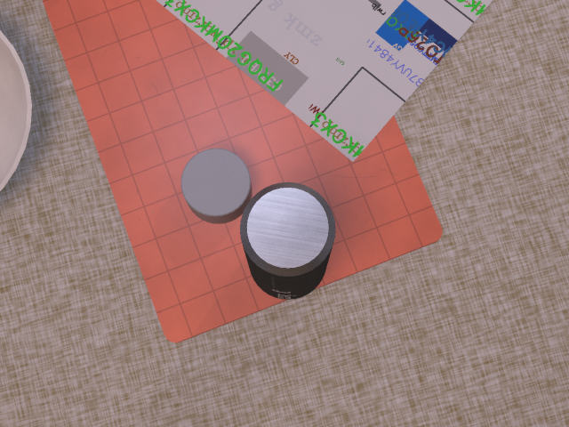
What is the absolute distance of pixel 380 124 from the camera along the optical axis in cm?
69.4

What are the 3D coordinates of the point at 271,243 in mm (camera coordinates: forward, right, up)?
(543, -7, -16)

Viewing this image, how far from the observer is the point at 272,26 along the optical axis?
2.321 ft

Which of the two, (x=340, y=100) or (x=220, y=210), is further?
(x=340, y=100)

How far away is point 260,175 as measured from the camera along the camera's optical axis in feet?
2.255

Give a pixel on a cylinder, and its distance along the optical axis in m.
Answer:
(216,185), 0.656 m

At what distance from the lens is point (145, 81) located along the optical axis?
2.298 feet

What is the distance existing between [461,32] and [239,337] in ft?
0.877

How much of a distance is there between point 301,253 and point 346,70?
0.204 meters

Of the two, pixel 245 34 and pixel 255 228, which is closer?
pixel 255 228

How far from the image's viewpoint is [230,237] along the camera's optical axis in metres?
0.679

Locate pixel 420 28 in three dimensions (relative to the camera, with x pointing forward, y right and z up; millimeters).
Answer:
(707, 98, 132)

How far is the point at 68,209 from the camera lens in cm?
68.6

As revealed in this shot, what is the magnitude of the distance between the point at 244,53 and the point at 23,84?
0.507 feet

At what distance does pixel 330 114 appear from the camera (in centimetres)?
69.5

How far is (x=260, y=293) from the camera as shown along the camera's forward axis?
67.2 cm

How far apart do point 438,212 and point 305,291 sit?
0.380 feet
